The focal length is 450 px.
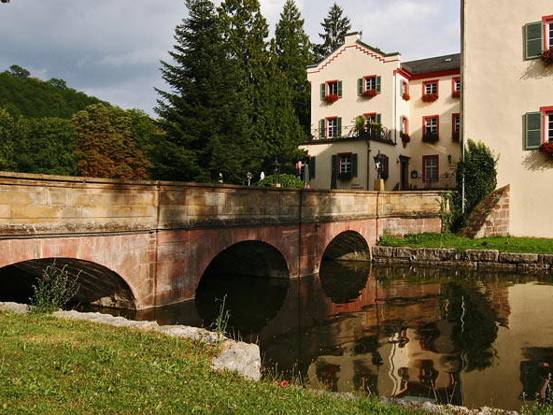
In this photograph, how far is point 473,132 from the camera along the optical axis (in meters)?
19.4

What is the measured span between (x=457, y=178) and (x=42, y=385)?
61.7ft

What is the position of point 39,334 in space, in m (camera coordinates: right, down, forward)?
(-2.84, 1.52, 5.87)

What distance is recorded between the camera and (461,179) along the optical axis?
19503mm

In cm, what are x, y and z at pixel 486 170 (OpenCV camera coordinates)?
(914, -161, 1887)

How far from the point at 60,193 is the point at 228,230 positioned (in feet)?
14.3

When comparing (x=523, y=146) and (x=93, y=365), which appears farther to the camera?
(x=523, y=146)

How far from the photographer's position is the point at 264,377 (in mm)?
6220

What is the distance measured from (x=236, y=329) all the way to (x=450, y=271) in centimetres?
915

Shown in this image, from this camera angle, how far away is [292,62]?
128ft

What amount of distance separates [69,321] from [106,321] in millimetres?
476

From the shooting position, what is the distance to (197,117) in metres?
23.3

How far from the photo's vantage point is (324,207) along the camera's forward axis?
15159 millimetres

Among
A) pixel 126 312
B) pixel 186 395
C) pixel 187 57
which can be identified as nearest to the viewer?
pixel 186 395

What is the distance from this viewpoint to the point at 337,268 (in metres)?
17.2

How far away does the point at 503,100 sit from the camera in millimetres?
18497

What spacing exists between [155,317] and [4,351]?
4.61m

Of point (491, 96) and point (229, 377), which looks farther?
point (491, 96)

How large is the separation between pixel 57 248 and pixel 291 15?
3759 centimetres

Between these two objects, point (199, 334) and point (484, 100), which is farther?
point (484, 100)

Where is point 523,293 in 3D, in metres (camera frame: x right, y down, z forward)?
(6.69, 2.32, 11.73)

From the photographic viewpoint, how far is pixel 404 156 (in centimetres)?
3051

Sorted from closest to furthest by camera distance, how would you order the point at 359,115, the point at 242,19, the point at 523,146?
the point at 523,146 < the point at 359,115 < the point at 242,19
